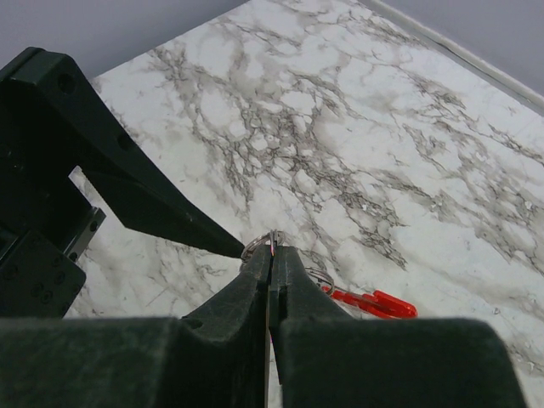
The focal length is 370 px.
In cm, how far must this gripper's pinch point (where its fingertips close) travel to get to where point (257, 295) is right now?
5.6

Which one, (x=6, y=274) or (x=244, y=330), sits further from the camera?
(x=6, y=274)

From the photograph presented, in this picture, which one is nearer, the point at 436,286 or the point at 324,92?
the point at 436,286

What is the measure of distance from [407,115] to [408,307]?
0.284 metres

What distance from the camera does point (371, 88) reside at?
558 mm

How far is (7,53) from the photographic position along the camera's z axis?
22.26 inches

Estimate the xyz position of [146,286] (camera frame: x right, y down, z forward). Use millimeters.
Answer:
(-143, 95, 430)

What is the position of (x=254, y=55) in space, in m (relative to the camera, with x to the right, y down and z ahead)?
(-0.028, -0.247, 0.617)

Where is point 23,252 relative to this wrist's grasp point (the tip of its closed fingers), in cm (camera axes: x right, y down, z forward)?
(-10.2, 0.0, 0.5)

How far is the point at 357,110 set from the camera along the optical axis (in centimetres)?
53.8

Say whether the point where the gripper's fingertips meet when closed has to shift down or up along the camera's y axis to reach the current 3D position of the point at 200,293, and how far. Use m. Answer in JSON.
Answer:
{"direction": "down", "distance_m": 0.082}

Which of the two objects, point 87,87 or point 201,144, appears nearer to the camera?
point 87,87

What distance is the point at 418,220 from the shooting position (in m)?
0.441

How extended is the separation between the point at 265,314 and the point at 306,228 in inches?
14.02

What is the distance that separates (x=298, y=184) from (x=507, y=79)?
0.375 m

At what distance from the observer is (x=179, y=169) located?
0.510m

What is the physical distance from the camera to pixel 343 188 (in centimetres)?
47.3

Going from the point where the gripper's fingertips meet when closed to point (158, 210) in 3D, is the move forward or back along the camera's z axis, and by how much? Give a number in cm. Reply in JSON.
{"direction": "forward", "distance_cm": 3.0}

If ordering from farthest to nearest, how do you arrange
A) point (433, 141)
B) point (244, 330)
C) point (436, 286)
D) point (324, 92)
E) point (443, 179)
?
point (324, 92), point (433, 141), point (443, 179), point (436, 286), point (244, 330)

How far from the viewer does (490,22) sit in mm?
539

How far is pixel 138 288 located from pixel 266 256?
1.130ft

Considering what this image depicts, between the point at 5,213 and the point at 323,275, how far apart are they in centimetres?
32.3

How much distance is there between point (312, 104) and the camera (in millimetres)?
551

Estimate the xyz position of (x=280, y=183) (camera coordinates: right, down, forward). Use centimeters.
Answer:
(1.2, -2.7, 48.5)

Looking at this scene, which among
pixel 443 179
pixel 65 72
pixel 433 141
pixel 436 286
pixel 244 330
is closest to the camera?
pixel 244 330

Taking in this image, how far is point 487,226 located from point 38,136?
0.453m

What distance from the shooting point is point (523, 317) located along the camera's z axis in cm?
37.4
